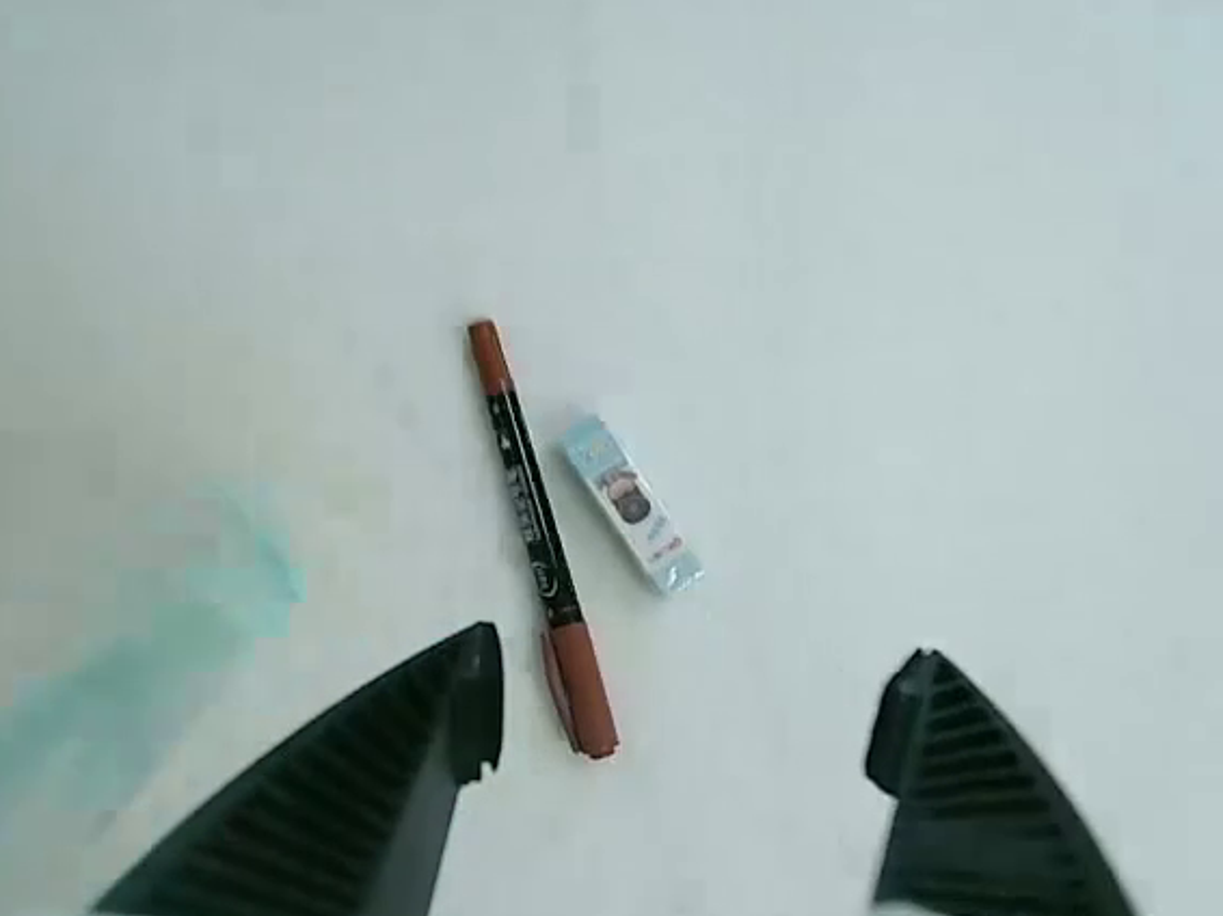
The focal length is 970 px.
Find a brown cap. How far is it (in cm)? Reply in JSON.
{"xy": [580, 685], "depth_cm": 28.0}
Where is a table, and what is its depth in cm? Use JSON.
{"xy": [876, 195], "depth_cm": 30.6}
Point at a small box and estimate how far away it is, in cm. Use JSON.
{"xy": [632, 502], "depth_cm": 29.1}
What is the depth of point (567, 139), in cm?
30.3
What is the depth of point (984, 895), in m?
0.082
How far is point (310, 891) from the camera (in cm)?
8.6
